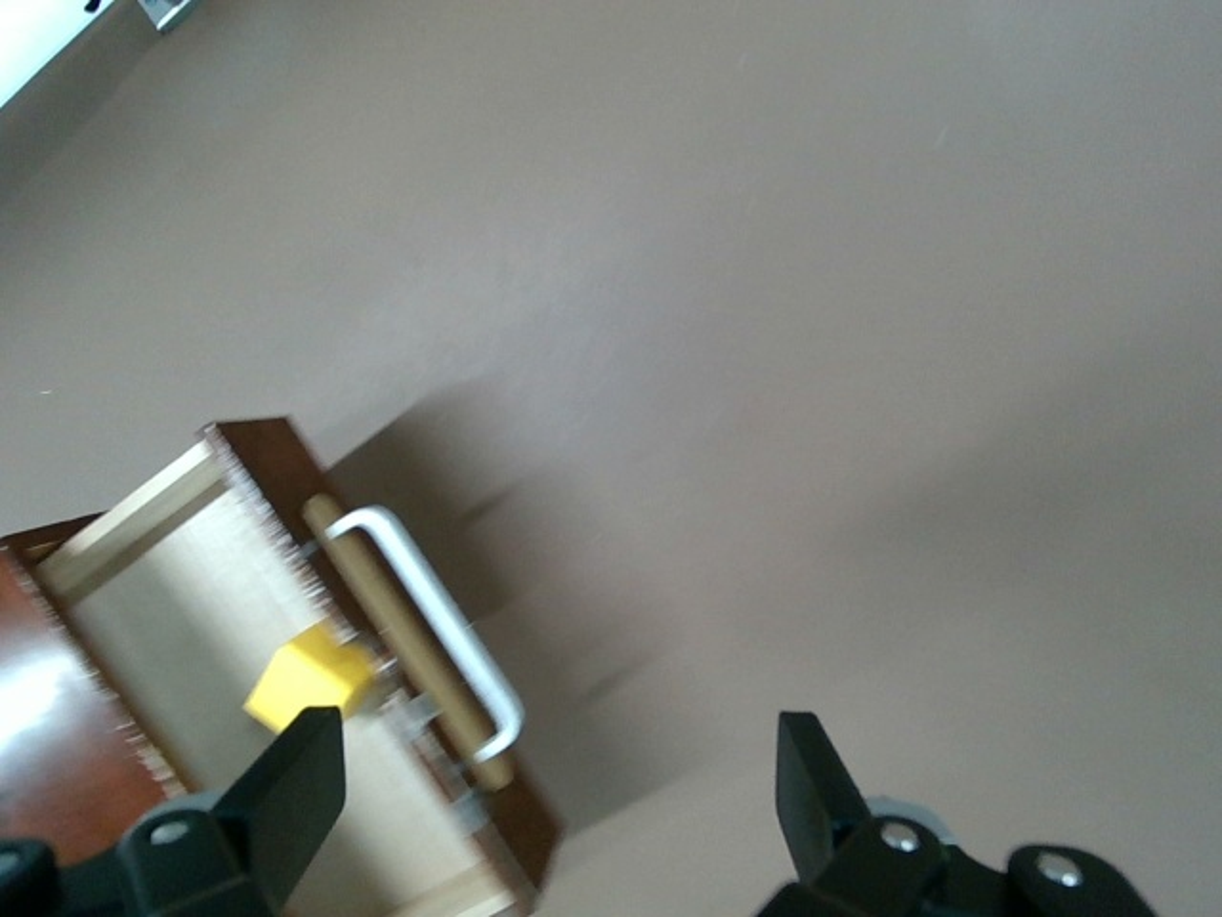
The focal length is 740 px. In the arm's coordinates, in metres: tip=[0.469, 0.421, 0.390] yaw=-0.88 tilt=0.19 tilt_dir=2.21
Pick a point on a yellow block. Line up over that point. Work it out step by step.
Yellow block: pixel (316, 669)
Where the gripper would land: (695, 484)
Error right in the image ~ -0.208 m
Error up in the image ~ -0.087 m
Image right, in the arm's axes = (cos(yaw), sin(yaw)) = (cos(-0.88), sin(-0.88)) = (0.637, -0.771)
Image up, in the arm's axes = (-sin(yaw), cos(yaw)) = (0.771, 0.637)
Move = error right * image right + error up * image up = -0.208 * (0.637, -0.771) + (-0.087) * (0.771, 0.637) = (-0.200, 0.105) m
Target = tip + move = (0.469, 0.421) + (-0.200, 0.105) = (0.269, 0.526) m
Distance to move = sqrt((-0.200)**2 + 0.105**2) = 0.226 m
Lined up to begin with (within 0.02 m)? 0.226 >= 0.02, so no
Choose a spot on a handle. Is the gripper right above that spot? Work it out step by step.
Handle: pixel (375, 520)
Where the gripper would land: (695, 484)
Error right in the image ~ -0.175 m
Error up in the image ~ -0.002 m
Image right, in the arm's axes = (cos(yaw), sin(yaw)) = (cos(-0.88), sin(-0.88)) = (0.637, -0.771)
Image up, in the arm's axes = (-sin(yaw), cos(yaw)) = (0.771, 0.637)
Move = error right * image right + error up * image up = -0.175 * (0.637, -0.771) + (-0.002) * (0.771, 0.637) = (-0.113, 0.134) m
Target = tip + move = (0.469, 0.421) + (-0.113, 0.134) = (0.356, 0.555) m
Distance to move = sqrt((-0.113)**2 + 0.134**2) = 0.175 m
Lined up (within 0.02 m)? 0.175 >= 0.02, so no
